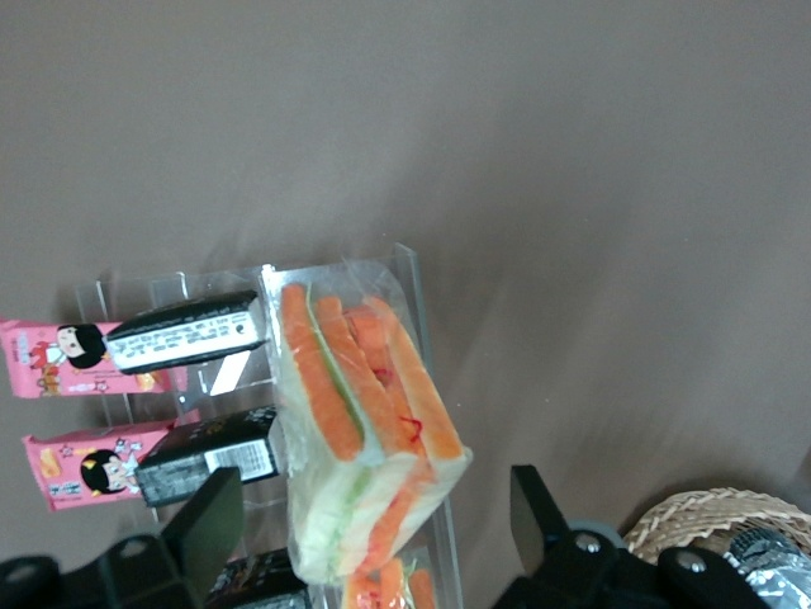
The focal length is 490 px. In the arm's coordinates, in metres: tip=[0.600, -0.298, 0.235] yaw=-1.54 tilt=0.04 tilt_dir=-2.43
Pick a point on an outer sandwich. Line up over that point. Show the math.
Outer sandwich: at (361, 419)
Spot straight below the gripper: (380, 473)
Gap right in the picture: about -0.005 m
Gap up in the picture: about 0.018 m
Picture right, in the arm's axes = (cos(yaw), sin(yaw)) = (cos(-1.54), sin(-1.54)) = (0.031, -1.000)
Picture up, in the arm's axes = (-sin(yaw), cos(yaw)) = (1.000, 0.031)
Move = gap right * picture right + gap up * picture up = -0.005 * (0.031, -1.000) + 0.018 * (1.000, 0.031) = (0.018, 0.006) m
New position = tip + move = (0.600, -0.298) + (0.018, 0.006) = (0.618, -0.292) m
Length of the move = sqrt(0.018^2 + 0.006^2) = 0.019 m
Lined up already (within 0.02 m)? 0.019 < 0.02, so yes
